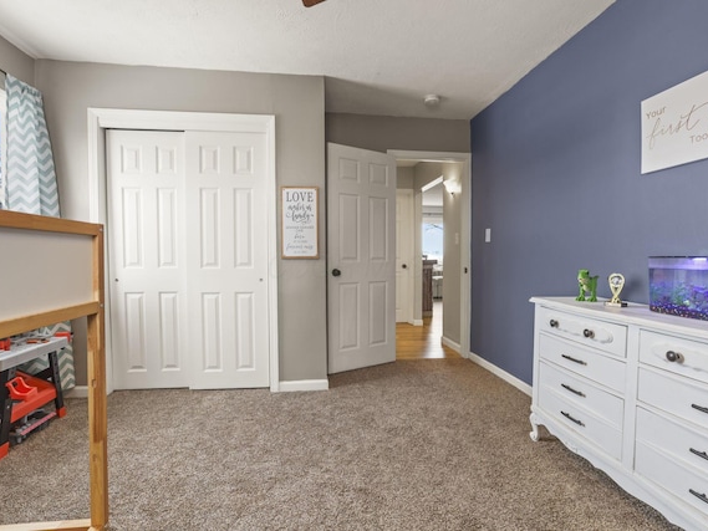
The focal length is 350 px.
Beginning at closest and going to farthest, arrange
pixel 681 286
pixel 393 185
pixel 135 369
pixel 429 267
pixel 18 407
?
pixel 681 286, pixel 18 407, pixel 135 369, pixel 393 185, pixel 429 267

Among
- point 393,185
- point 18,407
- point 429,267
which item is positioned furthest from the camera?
point 429,267

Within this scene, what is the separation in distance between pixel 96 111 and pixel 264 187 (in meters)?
1.30

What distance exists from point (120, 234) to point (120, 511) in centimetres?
196

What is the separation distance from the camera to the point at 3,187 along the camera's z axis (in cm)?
226

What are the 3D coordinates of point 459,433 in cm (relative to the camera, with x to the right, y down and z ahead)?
(62, 99, 209)

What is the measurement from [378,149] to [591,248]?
2087 millimetres

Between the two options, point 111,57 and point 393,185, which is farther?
point 393,185

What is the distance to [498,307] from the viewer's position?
3.16 metres

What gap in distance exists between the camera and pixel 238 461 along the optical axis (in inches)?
70.7

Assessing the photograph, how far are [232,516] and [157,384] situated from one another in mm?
1720

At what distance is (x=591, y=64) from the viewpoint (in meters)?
2.13

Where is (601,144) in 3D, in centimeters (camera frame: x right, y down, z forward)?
(143, -70, 208)

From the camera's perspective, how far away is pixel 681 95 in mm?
1613

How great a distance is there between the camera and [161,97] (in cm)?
259

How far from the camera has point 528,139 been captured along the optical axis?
274 cm

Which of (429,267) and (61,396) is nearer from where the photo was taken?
(61,396)

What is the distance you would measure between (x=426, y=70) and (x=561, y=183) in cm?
128

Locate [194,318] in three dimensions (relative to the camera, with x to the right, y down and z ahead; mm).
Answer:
(-1247, 418, 2723)

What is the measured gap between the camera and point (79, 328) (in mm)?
2590

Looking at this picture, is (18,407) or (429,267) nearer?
(18,407)

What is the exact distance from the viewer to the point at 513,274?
2941mm

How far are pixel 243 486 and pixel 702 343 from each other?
74.1 inches
